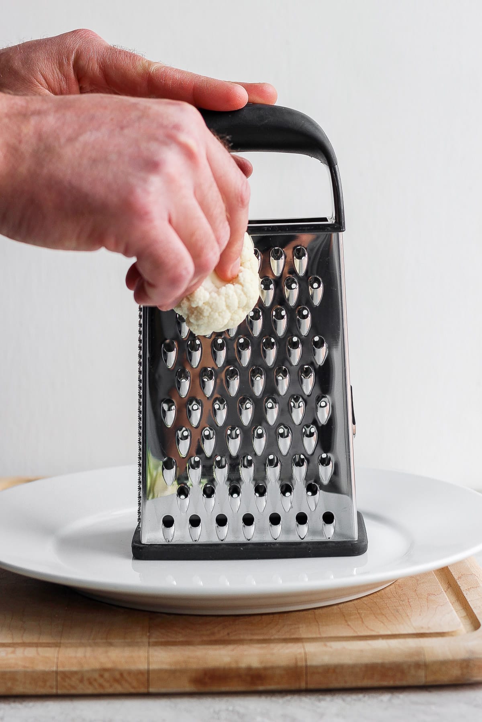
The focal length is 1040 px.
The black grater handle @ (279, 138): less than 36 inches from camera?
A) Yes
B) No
A)
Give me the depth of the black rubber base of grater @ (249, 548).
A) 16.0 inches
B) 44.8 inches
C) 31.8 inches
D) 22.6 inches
D)
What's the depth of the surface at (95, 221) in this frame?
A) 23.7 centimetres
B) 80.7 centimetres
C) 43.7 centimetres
C)
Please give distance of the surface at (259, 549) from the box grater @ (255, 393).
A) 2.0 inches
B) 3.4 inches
B)
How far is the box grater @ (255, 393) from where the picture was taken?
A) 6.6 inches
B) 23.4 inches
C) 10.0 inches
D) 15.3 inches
B)
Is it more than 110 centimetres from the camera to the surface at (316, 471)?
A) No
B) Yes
A)
